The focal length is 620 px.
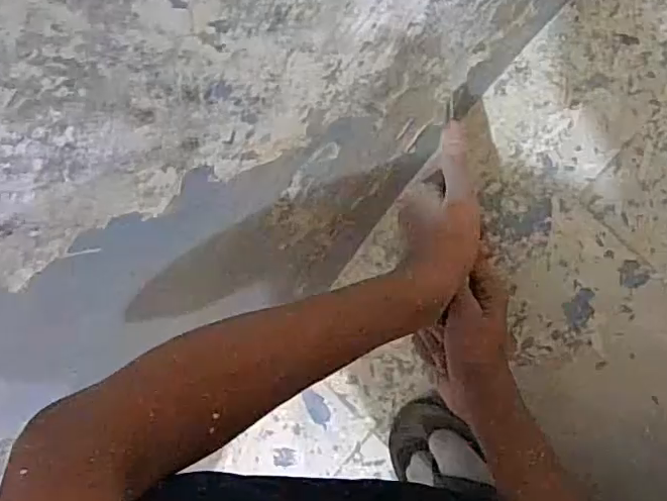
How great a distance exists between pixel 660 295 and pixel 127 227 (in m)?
0.402

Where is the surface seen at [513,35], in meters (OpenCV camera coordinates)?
(0.136, -0.181, 0.477)

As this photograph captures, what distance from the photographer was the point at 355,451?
0.623 m

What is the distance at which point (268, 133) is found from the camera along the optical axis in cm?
36.7

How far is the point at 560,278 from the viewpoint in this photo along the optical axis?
19.74 inches

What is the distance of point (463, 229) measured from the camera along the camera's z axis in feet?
1.360

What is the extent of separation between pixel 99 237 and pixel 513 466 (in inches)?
12.13

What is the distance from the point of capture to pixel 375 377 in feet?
1.987

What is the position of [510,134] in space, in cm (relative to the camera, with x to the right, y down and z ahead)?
(14.8, -10.3, 51.9)

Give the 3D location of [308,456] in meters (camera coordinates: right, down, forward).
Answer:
(-0.033, 0.221, 0.655)

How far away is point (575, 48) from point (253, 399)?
38.6cm

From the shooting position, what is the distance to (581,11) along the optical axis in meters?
0.481

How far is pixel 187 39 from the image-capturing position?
0.874 feet

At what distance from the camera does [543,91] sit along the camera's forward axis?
50.3 cm

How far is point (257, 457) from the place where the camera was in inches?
27.38

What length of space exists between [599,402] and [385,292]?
0.256 meters

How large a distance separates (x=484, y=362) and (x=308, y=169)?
0.602 feet
